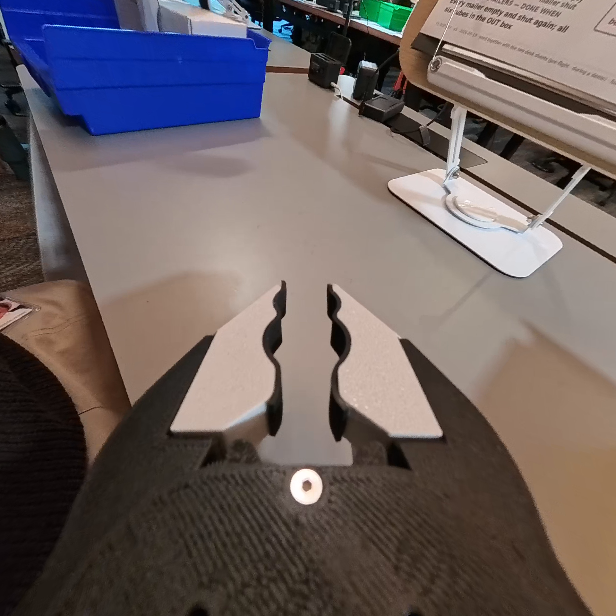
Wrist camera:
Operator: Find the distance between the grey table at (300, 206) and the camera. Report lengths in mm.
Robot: Maybe 322 millimeters.
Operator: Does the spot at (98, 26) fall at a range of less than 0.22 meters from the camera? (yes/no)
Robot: no
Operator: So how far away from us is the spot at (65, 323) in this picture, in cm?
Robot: 27.1 centimeters, roughly.
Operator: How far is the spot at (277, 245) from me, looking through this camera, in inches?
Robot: 10.7 inches, roughly.
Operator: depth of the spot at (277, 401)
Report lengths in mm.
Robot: It's roughly 72 millimeters from the lens.
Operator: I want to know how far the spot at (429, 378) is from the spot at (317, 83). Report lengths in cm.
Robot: Around 82.7 centimeters.
